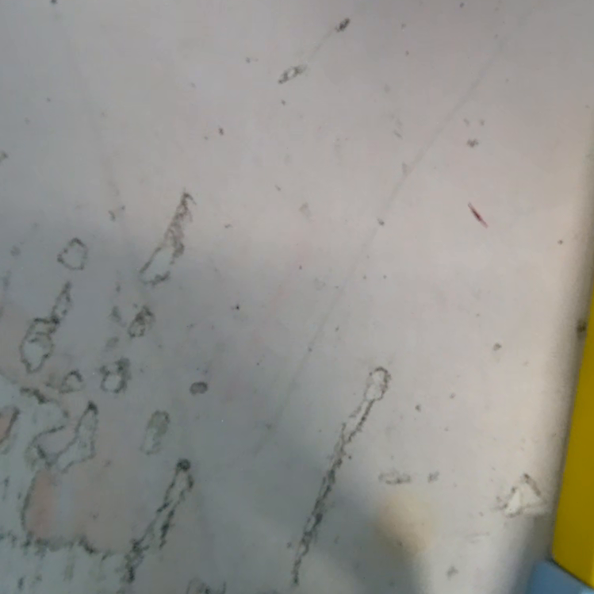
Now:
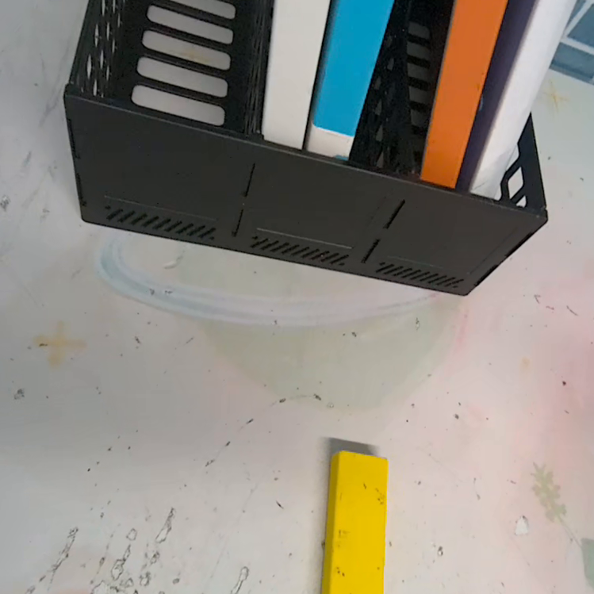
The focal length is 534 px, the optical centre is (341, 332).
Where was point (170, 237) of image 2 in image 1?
out of view
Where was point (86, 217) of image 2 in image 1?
out of view
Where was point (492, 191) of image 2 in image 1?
out of view
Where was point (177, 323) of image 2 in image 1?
out of view
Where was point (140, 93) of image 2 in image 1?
out of view
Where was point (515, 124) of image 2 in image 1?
out of view
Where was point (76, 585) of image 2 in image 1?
out of view
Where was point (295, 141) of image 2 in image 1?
out of view
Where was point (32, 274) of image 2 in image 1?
out of view
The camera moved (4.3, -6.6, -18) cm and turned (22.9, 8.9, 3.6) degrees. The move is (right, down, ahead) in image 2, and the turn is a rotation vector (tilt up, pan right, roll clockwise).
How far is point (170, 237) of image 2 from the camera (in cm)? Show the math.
In image 1: out of view, so can't triangulate
Depth: about 31.7 cm
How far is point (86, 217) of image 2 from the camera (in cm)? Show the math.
In image 1: out of view, so can't triangulate
Depth: about 30.3 cm
